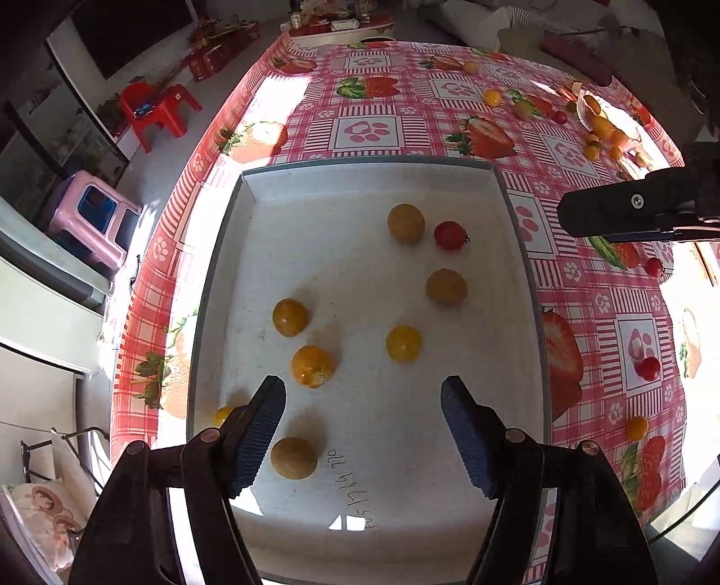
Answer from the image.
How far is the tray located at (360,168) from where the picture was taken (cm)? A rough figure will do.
20
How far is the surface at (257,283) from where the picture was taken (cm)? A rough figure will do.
20
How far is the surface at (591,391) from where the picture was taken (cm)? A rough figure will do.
15
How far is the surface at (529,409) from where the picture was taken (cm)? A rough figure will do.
14
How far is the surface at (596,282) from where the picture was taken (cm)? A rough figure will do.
18
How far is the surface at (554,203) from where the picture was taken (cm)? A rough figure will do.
21
